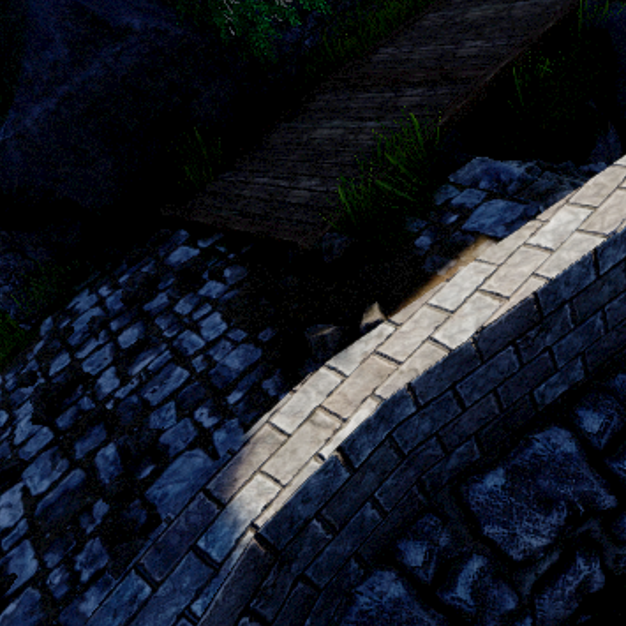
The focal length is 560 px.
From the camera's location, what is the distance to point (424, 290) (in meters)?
3.80

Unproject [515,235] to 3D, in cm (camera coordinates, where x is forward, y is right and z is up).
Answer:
(273, 103, 39)

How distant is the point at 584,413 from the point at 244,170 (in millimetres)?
5125

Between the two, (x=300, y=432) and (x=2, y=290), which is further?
(x=2, y=290)

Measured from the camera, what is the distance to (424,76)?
257 inches

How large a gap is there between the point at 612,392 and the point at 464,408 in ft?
2.97

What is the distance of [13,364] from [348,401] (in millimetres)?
4669

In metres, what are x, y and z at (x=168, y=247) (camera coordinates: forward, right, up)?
(6.21, -1.45, 0.67)

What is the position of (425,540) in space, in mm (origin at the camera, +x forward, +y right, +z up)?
(2639, 551, -1099)

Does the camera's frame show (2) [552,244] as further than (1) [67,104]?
No

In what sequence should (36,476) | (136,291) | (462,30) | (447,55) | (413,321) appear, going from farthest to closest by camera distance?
(462,30)
(447,55)
(136,291)
(36,476)
(413,321)

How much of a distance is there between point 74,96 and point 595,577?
233 inches

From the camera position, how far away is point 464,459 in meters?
2.71

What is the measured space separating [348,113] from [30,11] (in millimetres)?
3160

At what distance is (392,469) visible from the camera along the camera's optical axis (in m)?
2.50

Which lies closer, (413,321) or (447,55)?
(413,321)

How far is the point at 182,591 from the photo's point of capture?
2.11 m

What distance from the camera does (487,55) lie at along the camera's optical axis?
6260 millimetres

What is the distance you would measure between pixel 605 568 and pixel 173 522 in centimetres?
225

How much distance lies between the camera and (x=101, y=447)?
163 inches

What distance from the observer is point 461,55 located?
6.63 metres

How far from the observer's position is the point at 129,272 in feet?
20.2

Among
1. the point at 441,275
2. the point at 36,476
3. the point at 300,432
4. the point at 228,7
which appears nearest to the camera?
the point at 300,432
